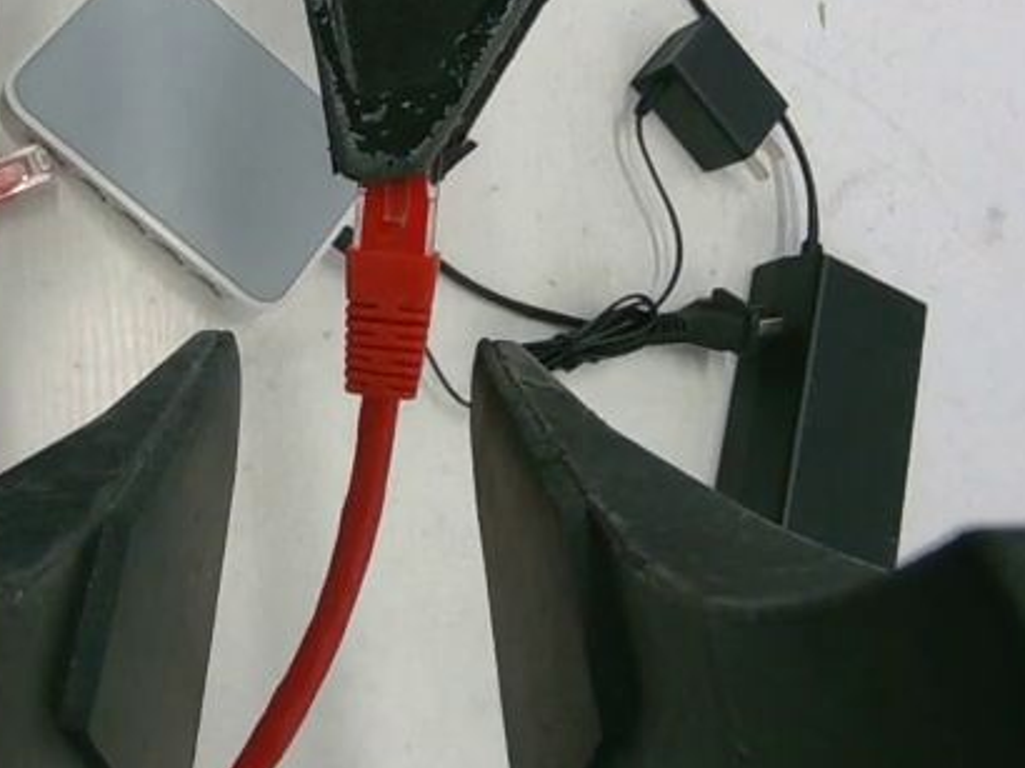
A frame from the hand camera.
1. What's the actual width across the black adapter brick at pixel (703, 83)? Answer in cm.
I'd estimate 5.3 centimetres.
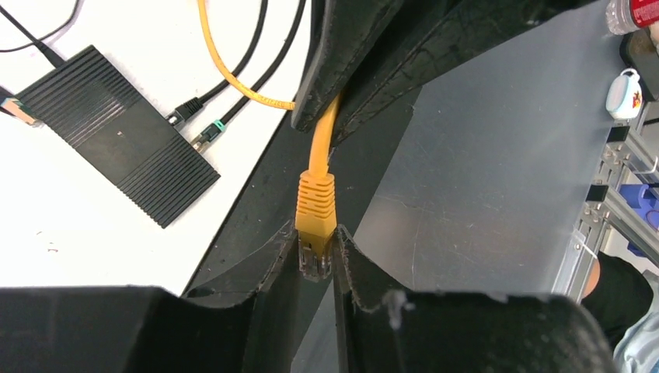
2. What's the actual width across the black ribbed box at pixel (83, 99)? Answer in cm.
I'd estimate 6.4 centimetres.
